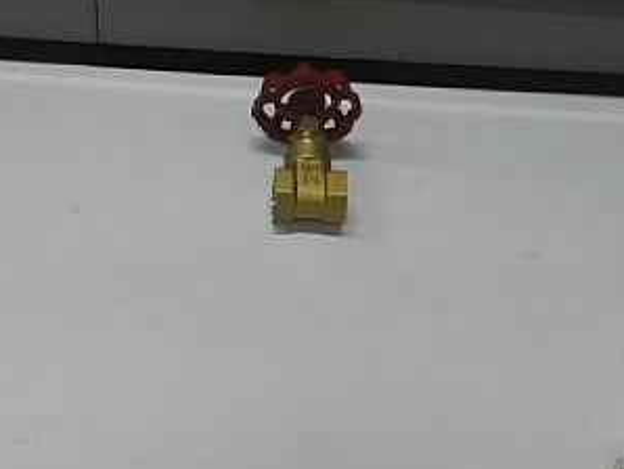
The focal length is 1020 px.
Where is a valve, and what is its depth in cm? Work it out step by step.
Pixel: (304, 107)
Opposite edges: (299, 218), (309, 65)
Apparent size = sqrt((309 - 299)^2 + (218 - 65)^2) = 153 px
Physical size ≈ 7.4 cm
Distance = focal length * physical size / apparent size = 1020 * 7.4 / 153 = 49.3 cm
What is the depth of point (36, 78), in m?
0.54
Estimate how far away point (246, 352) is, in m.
0.43
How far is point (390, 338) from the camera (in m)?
0.44
